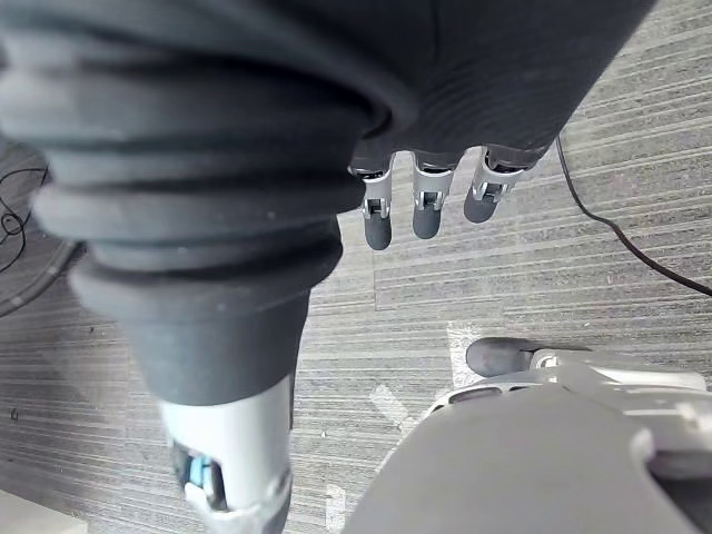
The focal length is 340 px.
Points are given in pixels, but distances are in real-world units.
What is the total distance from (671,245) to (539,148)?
55.2 centimetres

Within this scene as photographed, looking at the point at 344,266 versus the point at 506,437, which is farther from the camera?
the point at 344,266

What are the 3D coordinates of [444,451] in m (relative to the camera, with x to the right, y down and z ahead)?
(0.024, 0.042, 0.083)

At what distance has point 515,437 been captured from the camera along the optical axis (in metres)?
0.084

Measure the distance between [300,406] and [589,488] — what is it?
2.339 feet

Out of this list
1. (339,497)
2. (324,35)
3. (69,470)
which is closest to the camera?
(324,35)

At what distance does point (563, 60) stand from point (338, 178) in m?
0.054

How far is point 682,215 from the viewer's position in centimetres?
48.0

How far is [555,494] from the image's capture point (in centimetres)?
6.9

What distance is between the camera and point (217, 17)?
0.039m

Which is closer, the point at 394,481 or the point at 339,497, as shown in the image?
the point at 394,481

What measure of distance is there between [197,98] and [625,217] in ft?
2.114

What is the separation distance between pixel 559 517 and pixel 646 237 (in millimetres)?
601

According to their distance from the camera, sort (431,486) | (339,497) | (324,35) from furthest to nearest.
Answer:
1. (339,497)
2. (431,486)
3. (324,35)

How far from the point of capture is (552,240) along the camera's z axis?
1.797 ft

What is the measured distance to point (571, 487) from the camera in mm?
70

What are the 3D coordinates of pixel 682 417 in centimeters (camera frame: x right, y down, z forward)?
(10.5, 4.3, 10.4)

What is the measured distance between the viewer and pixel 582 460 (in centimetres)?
7.8

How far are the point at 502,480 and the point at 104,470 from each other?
4.267 ft

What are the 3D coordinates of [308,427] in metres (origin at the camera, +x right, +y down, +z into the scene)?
(-0.083, 0.315, 0.718)

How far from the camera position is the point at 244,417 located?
6.5cm

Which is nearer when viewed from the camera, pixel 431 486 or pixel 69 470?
pixel 431 486

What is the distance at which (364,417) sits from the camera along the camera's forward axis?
0.669 meters
